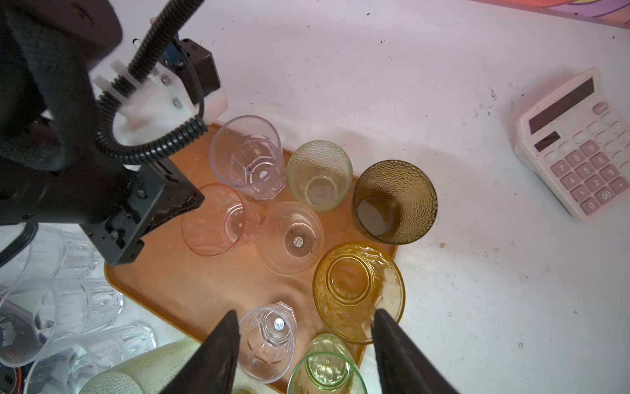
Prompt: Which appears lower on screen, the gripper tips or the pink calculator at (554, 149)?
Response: the gripper tips

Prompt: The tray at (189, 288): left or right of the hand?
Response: left

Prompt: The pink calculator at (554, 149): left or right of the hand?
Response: right

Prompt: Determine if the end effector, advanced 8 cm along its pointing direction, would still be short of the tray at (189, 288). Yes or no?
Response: yes

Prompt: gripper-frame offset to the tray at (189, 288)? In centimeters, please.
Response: left by 15.6 cm, then down by 16.1 cm, then forward by 16.4 cm

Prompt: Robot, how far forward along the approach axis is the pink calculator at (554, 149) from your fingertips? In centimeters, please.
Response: 20.2 cm

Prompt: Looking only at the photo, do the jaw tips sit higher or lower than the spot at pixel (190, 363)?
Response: higher

